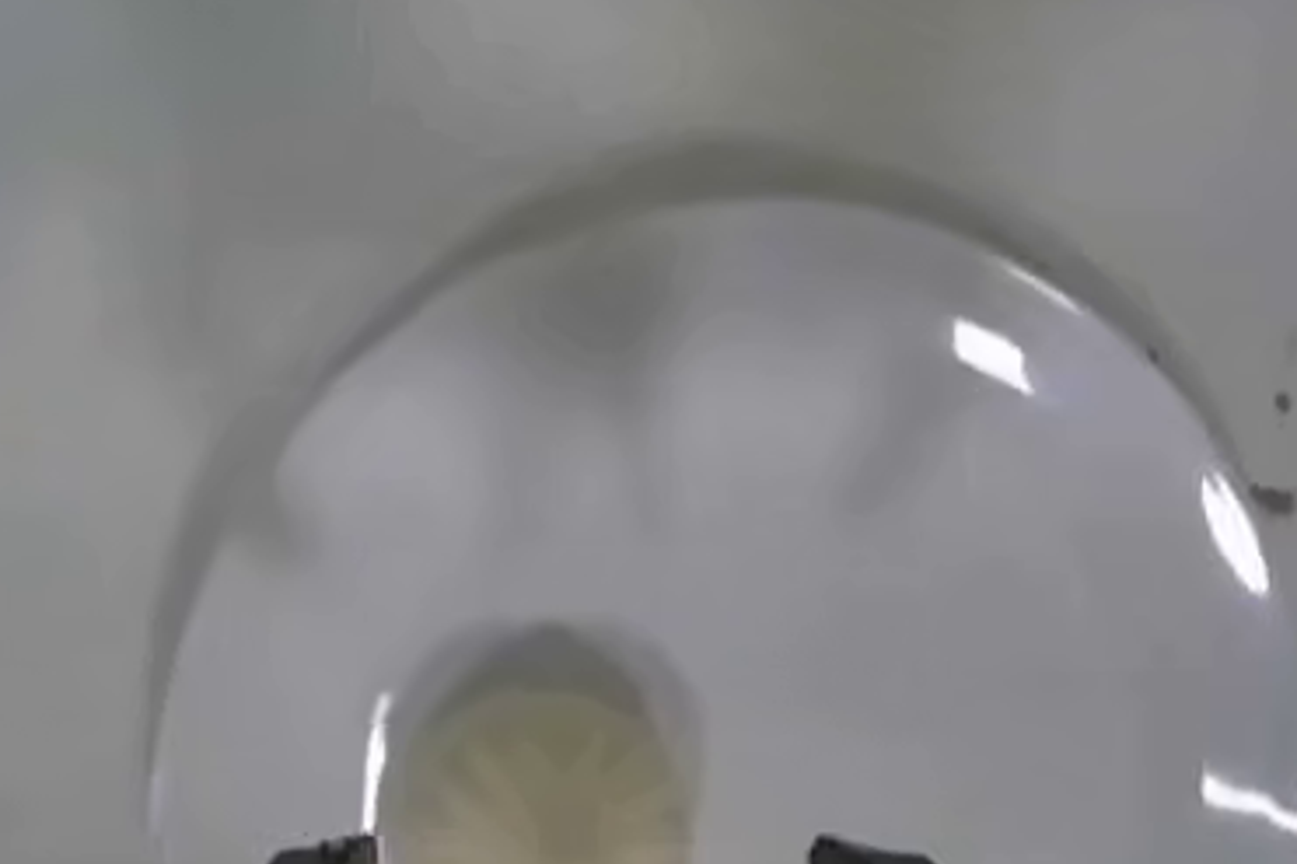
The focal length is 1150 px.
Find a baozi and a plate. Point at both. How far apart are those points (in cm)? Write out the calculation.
Baozi: pixel (540, 816), depth ≈ 30.7 cm
Plate: pixel (812, 466), depth ≈ 31.2 cm
Offset across the image ≈ 12.0 cm
Depth offset = 31.2 - 30.7 = 0.5 cm
Total distance = √(offset across the image² + depth offset²) = √(12.0² + 0.5²) = 12.0 cm
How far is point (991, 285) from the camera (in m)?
0.304
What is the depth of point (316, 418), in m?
0.285
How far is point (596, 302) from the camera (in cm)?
29.4
